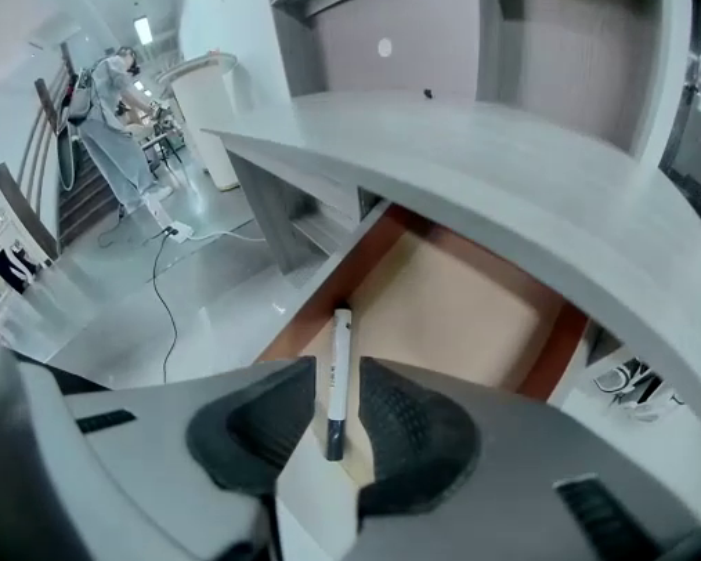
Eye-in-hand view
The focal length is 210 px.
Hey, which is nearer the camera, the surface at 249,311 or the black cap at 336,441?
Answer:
The black cap at 336,441.
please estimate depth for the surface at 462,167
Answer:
Somewhere near 7.2 cm.
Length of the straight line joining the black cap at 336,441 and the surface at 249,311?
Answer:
Close to 86.0 cm.
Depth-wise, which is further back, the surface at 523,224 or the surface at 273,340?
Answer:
The surface at 273,340 is more distant.
